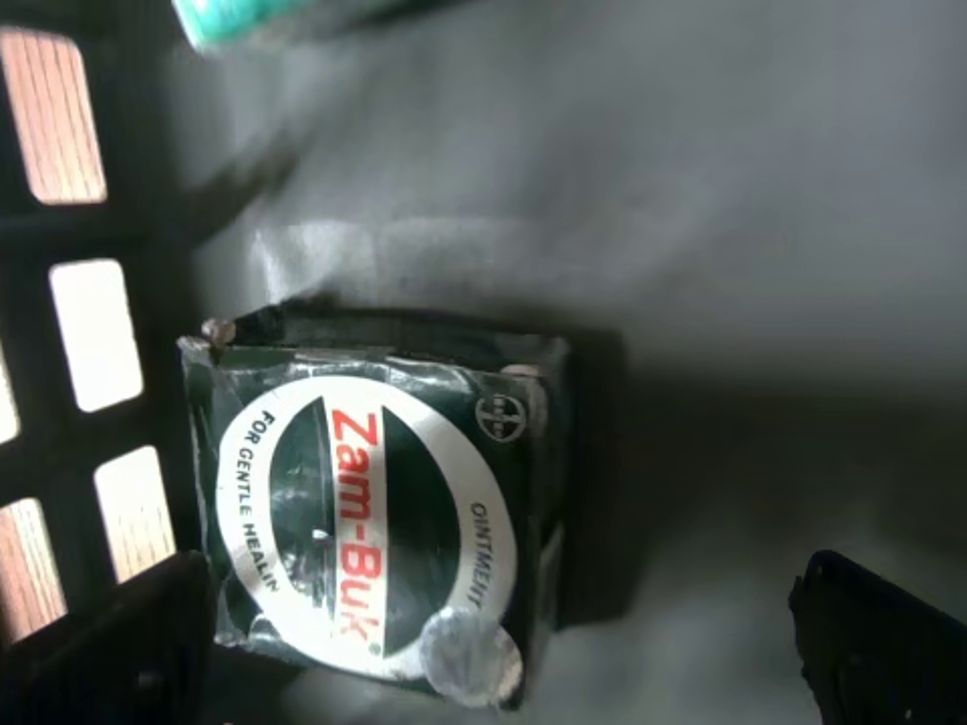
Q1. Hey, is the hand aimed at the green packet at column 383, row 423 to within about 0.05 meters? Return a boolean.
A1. true

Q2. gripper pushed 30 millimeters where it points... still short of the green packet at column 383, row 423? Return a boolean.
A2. false

